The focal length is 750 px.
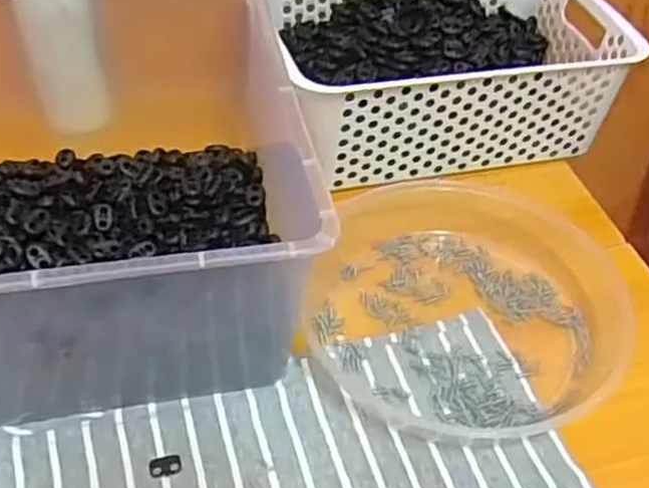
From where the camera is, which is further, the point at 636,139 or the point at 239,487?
the point at 636,139

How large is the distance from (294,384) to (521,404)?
0.491 ft

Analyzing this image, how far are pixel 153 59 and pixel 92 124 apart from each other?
8.1cm

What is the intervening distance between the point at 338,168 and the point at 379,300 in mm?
124

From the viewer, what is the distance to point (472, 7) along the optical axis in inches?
28.77

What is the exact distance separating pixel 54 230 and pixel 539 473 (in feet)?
1.18

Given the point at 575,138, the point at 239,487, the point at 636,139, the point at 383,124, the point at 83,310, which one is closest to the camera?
the point at 239,487

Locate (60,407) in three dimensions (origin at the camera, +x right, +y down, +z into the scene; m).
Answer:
(-0.163, 0.101, 0.473)

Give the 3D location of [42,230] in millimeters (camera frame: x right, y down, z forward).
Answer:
(-193, -9, 526)

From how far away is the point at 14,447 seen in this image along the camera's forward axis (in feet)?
1.49

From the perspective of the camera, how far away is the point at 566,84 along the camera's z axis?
0.61 m

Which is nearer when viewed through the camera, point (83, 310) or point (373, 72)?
point (83, 310)

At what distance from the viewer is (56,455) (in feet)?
1.48

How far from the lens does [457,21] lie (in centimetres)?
70.9

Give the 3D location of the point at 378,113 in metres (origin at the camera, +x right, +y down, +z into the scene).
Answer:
(0.042, -0.100, 0.578)

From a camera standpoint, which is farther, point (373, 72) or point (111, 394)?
point (373, 72)

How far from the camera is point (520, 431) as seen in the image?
472 mm

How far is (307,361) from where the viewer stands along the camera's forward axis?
504 mm

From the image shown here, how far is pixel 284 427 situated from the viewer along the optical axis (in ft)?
1.55

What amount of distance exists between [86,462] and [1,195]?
8.09 inches

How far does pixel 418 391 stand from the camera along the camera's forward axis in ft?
1.62

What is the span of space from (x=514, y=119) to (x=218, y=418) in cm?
34.7

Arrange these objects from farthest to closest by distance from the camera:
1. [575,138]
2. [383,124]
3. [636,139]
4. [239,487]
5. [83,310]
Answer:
[636,139], [575,138], [383,124], [83,310], [239,487]
